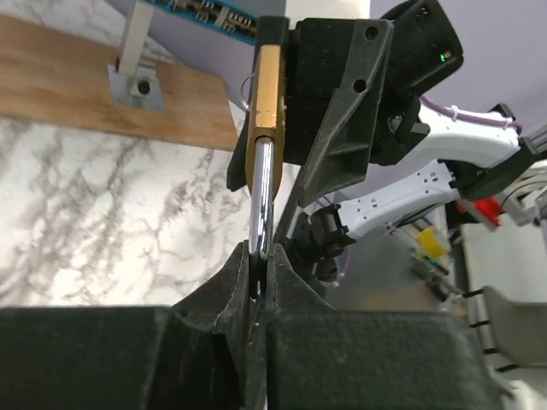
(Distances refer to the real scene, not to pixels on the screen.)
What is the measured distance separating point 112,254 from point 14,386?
0.525 meters

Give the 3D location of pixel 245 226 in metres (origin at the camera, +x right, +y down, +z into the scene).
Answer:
(-0.061, 0.036, 0.675)

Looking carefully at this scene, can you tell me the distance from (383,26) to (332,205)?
44.9 centimetres

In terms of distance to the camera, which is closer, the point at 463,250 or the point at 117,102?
the point at 117,102

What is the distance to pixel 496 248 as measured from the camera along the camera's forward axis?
268.5 centimetres

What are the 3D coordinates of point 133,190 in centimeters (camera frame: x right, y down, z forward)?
(-24.4, -3.3, 57.3)

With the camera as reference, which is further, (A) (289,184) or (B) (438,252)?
(B) (438,252)

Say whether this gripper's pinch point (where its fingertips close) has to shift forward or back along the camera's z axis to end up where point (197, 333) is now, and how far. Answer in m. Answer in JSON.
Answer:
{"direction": "back", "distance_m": 0.108}

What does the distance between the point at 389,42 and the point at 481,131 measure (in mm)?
291

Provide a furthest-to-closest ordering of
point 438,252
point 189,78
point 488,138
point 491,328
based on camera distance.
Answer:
point 491,328 > point 438,252 > point 189,78 > point 488,138

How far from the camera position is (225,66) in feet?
2.669

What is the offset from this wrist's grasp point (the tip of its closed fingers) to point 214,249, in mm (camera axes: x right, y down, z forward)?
(-106, 55, 460)

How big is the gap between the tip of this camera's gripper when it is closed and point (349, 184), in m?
0.102

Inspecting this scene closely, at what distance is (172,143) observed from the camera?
66.8 centimetres

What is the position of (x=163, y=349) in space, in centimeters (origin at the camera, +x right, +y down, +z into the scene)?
(-1.1, 1.3, 3.2)

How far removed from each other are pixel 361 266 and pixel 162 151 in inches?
20.80

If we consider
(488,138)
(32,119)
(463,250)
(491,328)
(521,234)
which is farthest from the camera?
(463,250)

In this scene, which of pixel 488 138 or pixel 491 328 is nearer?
pixel 488 138

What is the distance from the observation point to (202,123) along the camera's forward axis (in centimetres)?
72.7

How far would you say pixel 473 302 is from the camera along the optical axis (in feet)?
8.174

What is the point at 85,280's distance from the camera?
1.522 ft

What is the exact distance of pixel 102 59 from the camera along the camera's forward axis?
2.140 ft

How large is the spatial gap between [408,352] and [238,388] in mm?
46

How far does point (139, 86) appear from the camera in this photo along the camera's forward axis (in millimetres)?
627

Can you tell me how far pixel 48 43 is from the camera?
59.7cm

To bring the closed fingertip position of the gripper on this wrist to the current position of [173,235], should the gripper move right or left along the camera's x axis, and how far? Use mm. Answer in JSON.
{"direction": "left", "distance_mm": 169}

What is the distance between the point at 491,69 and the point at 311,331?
810 millimetres
